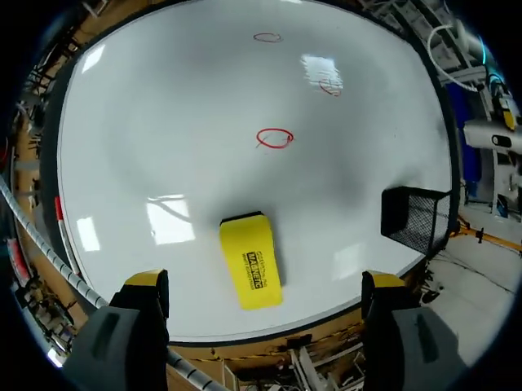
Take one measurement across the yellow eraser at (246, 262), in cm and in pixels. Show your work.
True size ≈ 4.6 cm
Opposite edges: (228, 266), (274, 257)
Apparent size = √((274 − 228)² + (266 − 257)²) = 47 px
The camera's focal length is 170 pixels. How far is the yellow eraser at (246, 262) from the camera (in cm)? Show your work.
Depth = focal length × true size ÷ apparent size = 170 × 4.6 ÷ 47 = 16.6 cm
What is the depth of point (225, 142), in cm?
16.8
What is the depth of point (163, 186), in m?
0.161
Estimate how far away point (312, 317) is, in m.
0.218
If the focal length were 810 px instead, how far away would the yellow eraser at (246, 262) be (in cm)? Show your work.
Depth = focal length × true size ÷ apparent size = 810 × 4.6 ÷ 47 = 79.3 cm
